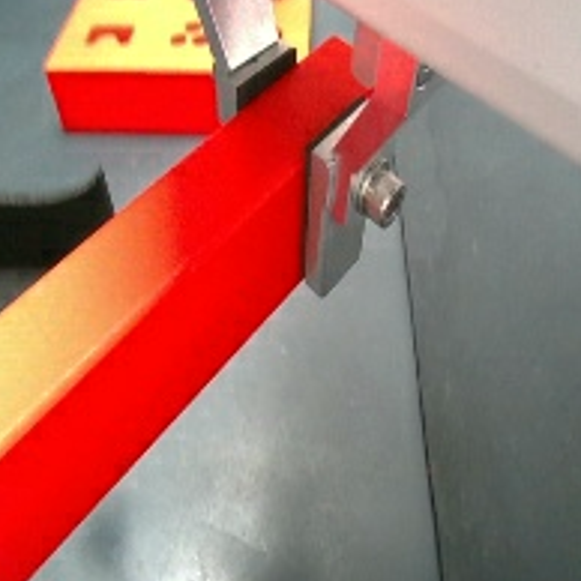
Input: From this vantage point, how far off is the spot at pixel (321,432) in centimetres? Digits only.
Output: 28.8
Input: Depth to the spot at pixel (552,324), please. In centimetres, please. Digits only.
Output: 24.2
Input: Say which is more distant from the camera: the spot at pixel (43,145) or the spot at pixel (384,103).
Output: spot at pixel (43,145)
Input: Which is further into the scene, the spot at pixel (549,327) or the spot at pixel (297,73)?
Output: spot at pixel (549,327)
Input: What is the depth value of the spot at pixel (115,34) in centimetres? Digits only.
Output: 43.8
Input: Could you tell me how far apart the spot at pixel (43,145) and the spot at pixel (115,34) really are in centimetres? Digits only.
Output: 10.3
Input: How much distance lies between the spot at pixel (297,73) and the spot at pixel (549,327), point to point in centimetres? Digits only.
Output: 17.1
